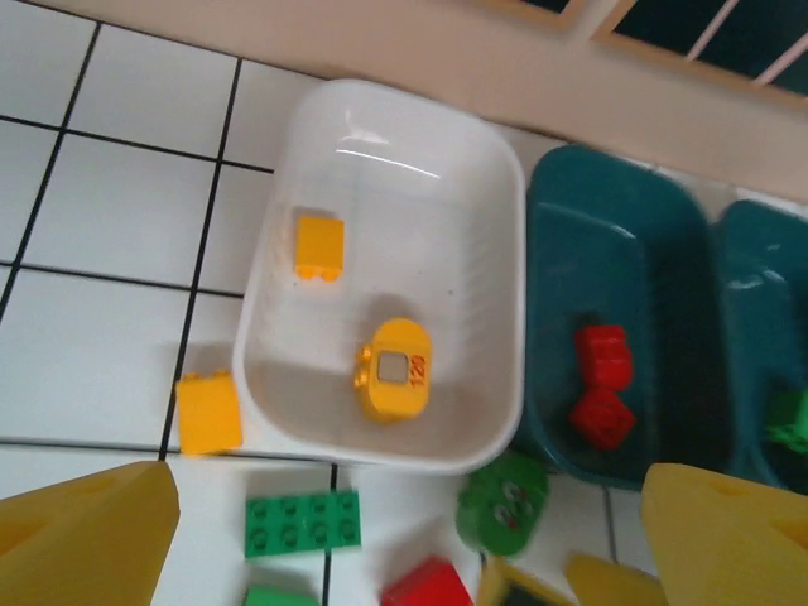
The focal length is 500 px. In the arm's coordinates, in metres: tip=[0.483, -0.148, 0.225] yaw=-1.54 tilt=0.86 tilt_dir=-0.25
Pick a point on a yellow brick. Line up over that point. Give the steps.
Yellow brick: at (318, 244)
Spot straight below the gripper: (287, 489)
Error right in the picture ≈ 0.007 m
Error up in the picture ≈ 0.156 m
Picture right, in the arm's axes = (cos(yaw), sin(yaw)) = (cos(-1.54), sin(-1.54)) = (0.031, -1.000)
Picture up, in the arm's axes = (-sin(yaw), cos(yaw)) = (1.000, 0.031)
Move = error right * picture right + error up * picture up = 0.007 * (0.031, -1.000) + 0.156 * (1.000, 0.031) = (0.156, -0.002) m
Goal = tip + move = (0.483, -0.148) + (0.156, -0.002) = (0.639, -0.150) m
Length of the move = sqrt(0.156^2 + (-0.002)^2) = 0.156 m
Lined up before moving (within 0.02 m)? 0.156 >= 0.02, so no
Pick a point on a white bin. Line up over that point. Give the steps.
White bin: at (392, 120)
Spot straight below the gripper: (287, 489)
Error right in the picture ≈ 0.049 m
Error up in the picture ≈ 0.248 m
Picture right, in the arm's axes = (cos(yaw), sin(yaw)) = (cos(-1.54), sin(-1.54)) = (0.031, -1.000)
Picture up, in the arm's axes = (-sin(yaw), cos(yaw)) = (1.000, 0.031)
Move = error right * picture right + error up * picture up = 0.049 * (0.031, -1.000) + 0.248 * (1.000, 0.031) = (0.250, -0.041) m
Goal = tip + move = (0.483, -0.148) + (0.250, -0.041) = (0.733, -0.189) m
Length of the move = sqrt(0.250^2 + (-0.041)^2) = 0.253 m
Lined up before moving (within 0.02 m)? 0.253 >= 0.02, so no
